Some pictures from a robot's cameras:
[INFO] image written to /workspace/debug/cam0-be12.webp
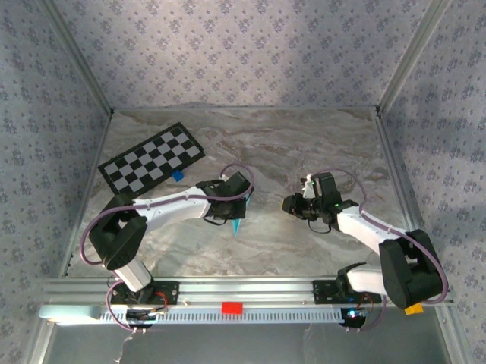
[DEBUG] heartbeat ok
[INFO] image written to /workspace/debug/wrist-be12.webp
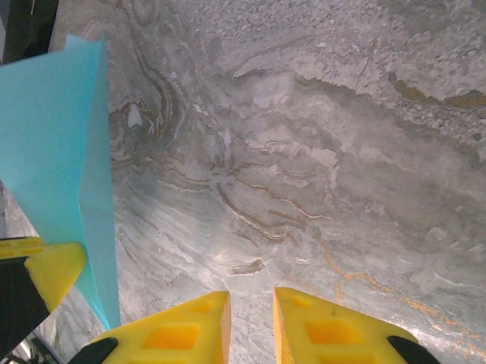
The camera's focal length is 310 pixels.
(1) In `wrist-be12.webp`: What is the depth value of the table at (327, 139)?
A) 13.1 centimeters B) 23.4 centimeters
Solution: A) 13.1 centimeters
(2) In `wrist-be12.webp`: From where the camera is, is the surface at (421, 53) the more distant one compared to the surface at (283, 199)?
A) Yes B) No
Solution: B) No
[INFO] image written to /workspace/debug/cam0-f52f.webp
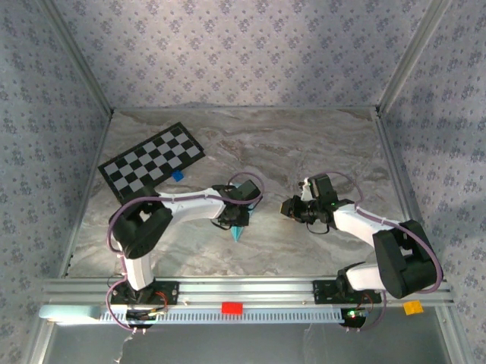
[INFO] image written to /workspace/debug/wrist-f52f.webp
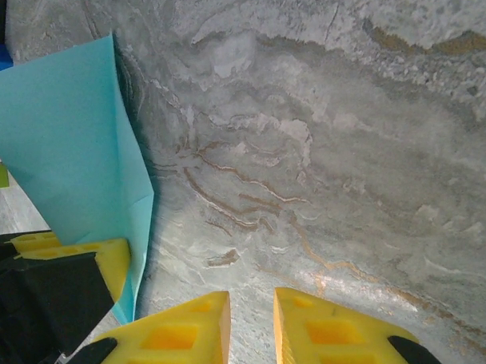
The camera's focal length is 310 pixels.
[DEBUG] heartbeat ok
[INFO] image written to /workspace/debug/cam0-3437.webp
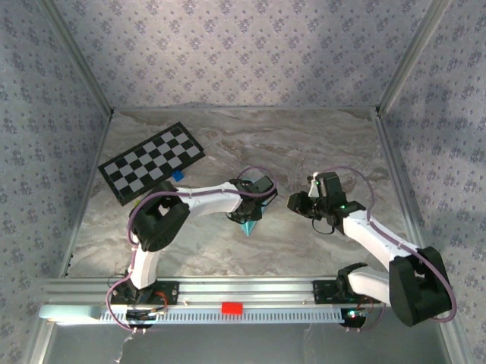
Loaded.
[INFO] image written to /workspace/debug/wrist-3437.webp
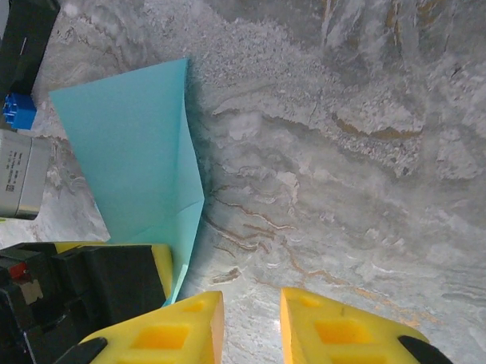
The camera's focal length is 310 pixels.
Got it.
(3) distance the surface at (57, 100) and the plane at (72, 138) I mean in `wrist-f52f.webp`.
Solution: 2.3 centimeters
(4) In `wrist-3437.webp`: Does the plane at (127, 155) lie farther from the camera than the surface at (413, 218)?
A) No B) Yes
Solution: B) Yes
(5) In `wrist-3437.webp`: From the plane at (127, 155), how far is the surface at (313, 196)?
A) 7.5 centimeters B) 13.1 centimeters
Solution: B) 13.1 centimeters
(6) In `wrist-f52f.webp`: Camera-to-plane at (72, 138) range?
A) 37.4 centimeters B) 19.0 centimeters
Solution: B) 19.0 centimeters
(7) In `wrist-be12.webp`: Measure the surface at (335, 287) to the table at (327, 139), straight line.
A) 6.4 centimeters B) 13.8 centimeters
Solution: A) 6.4 centimeters
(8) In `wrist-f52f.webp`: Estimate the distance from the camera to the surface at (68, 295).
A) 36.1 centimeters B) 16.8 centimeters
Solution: B) 16.8 centimeters
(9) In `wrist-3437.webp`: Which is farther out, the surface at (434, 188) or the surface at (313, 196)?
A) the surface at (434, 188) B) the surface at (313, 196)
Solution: B) the surface at (313, 196)
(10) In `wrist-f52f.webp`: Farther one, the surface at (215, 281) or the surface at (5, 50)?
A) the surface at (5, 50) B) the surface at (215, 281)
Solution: A) the surface at (5, 50)
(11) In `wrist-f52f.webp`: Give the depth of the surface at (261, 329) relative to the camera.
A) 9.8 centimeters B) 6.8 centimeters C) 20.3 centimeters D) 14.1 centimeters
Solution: D) 14.1 centimeters
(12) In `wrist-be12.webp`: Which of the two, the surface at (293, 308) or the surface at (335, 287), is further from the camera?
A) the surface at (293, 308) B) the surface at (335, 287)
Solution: B) the surface at (335, 287)
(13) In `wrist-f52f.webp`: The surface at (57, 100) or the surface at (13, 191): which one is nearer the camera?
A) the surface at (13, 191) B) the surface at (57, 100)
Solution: B) the surface at (57, 100)
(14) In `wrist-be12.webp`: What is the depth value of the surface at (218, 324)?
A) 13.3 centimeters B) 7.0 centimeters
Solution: B) 7.0 centimeters
